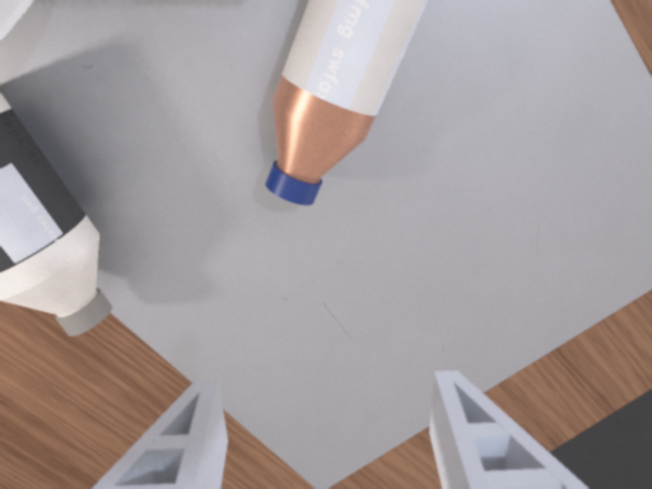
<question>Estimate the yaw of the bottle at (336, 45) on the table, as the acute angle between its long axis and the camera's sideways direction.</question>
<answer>68 degrees.</answer>
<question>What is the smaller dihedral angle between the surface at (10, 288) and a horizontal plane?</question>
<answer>8 degrees.</answer>
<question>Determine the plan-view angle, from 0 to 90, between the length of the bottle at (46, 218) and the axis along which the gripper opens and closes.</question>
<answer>67 degrees.</answer>
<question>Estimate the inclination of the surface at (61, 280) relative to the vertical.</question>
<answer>42 degrees.</answer>
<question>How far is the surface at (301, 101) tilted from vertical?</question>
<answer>58 degrees.</answer>
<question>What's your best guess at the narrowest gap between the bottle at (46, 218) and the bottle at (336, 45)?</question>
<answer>0.104 meters.</answer>
